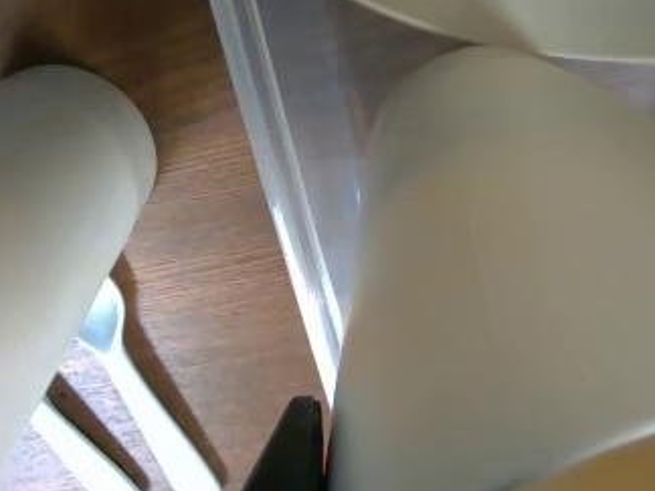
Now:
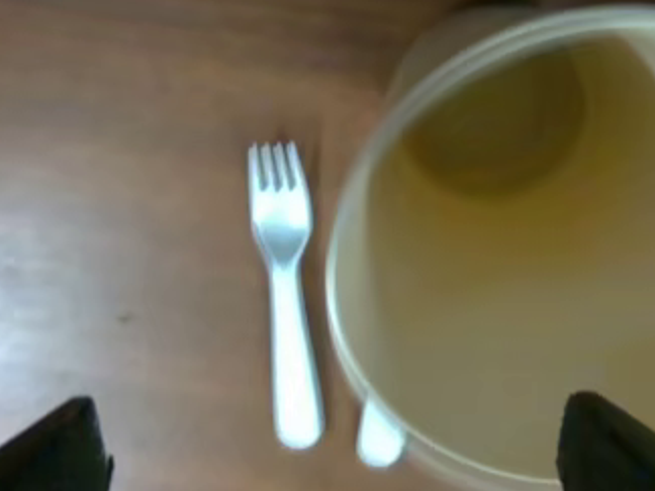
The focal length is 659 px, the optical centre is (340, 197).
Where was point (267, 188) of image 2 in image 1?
out of view
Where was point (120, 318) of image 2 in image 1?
out of view
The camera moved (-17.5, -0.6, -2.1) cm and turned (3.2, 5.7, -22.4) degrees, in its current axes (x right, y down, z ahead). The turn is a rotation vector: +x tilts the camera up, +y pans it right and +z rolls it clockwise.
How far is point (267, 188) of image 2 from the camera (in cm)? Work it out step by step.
Match in image 1: out of view, so can't triangulate
Depth by eye ≈ 28.6 cm
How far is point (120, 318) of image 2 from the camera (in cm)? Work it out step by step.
Match in image 1: out of view, so can't triangulate
Depth by eye ≈ 32.1 cm
